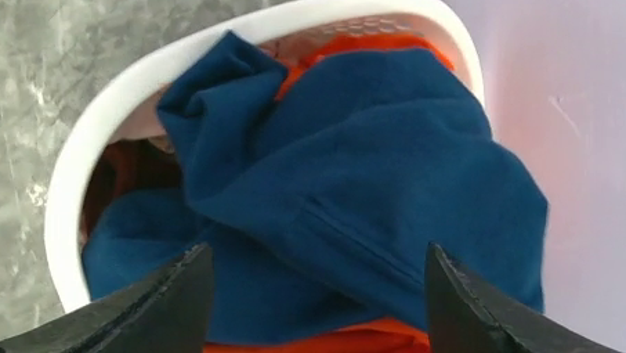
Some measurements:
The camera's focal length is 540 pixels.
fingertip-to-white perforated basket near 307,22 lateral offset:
left by 0.3 inches
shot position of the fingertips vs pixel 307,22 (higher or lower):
lower
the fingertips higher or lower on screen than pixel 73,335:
higher
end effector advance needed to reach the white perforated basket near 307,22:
4.6 inches
